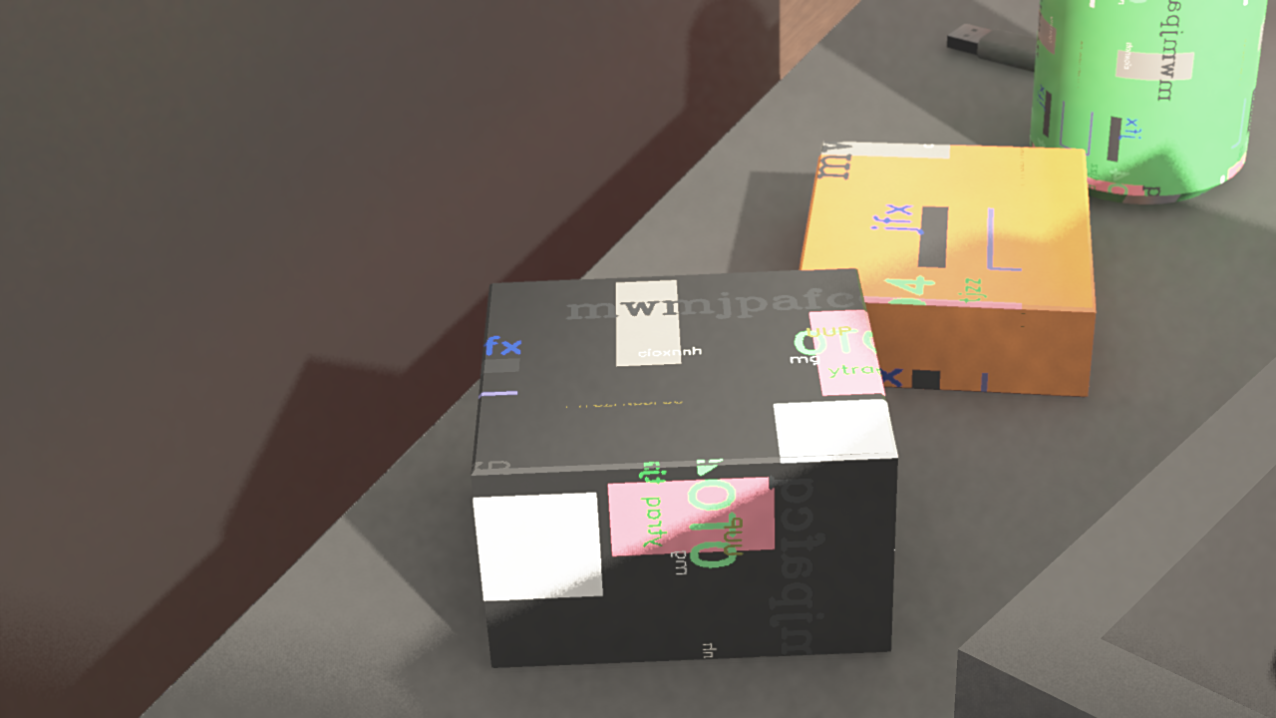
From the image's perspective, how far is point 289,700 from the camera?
41.2cm

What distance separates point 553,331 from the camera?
0.432 meters

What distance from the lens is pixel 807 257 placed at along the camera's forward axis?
1.657ft

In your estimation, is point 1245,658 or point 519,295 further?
point 519,295

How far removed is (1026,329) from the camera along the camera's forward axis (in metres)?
0.484

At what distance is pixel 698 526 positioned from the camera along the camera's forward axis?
39.7 centimetres

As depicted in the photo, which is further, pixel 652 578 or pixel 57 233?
pixel 57 233

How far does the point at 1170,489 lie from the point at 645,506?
0.491 feet

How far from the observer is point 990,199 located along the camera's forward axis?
527 mm

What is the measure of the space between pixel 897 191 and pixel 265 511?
8.05 inches

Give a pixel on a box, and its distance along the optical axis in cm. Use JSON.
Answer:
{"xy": [683, 470], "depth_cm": 39.0}

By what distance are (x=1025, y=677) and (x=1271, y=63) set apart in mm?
469

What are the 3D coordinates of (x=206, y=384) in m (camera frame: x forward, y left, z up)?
(0.540, 0.117, -0.007)

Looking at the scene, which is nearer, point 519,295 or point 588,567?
point 588,567

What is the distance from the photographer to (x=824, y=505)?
39.5 cm

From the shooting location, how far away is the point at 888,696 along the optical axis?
1.329 feet

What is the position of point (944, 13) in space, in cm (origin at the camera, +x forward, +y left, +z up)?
(69.7, -10.8, 12.1)

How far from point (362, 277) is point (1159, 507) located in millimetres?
375
